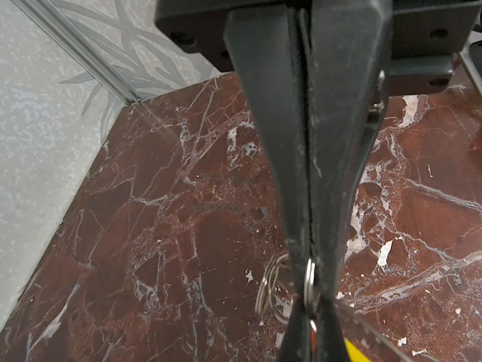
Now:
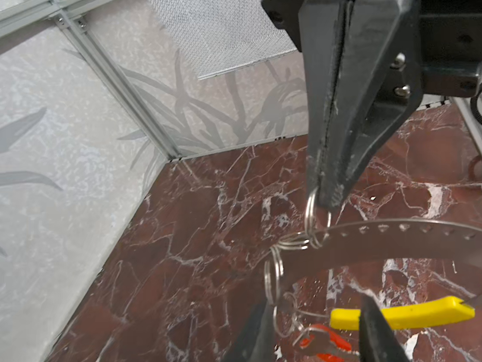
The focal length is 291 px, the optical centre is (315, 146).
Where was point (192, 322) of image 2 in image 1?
[160, 258]
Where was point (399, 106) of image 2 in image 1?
moved
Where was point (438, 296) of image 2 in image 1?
[413, 202]
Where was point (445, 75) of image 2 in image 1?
moved
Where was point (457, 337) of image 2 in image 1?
[432, 238]
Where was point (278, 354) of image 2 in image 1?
[249, 278]
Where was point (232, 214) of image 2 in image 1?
[195, 149]
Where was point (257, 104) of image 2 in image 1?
hidden
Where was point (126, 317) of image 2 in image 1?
[91, 262]
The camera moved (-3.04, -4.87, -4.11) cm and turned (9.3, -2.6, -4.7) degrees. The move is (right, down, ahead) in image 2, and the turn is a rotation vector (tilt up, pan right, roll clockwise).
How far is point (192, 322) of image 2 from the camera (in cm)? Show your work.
In image 1: (160, 258)
Lens distortion: small, but non-square pixels can throw off triangulation
Depth ≈ 42.0 cm
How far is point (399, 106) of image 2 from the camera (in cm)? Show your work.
In image 1: it moved, so can't triangulate
Depth ≈ 14.3 cm
